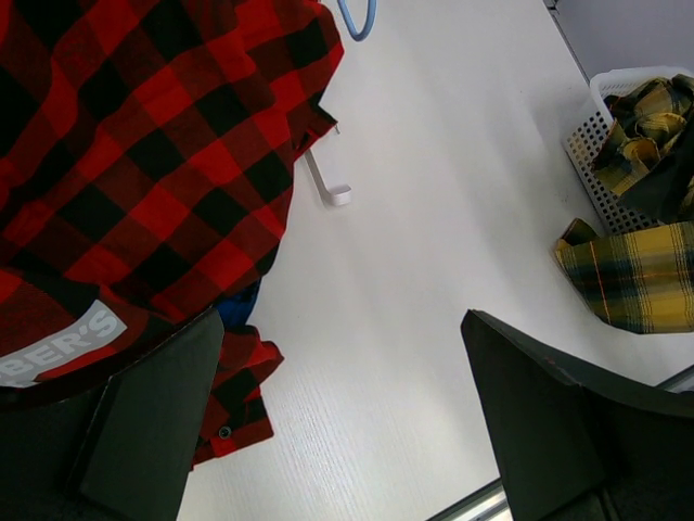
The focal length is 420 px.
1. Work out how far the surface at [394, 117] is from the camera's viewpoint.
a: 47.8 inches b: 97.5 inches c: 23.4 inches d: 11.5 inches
c
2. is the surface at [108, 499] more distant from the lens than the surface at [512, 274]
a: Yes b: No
b
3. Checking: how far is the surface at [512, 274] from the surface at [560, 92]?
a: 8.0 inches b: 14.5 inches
b
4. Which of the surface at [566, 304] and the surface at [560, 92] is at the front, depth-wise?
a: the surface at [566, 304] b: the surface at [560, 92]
a
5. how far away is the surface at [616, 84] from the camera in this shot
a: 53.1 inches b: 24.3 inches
b
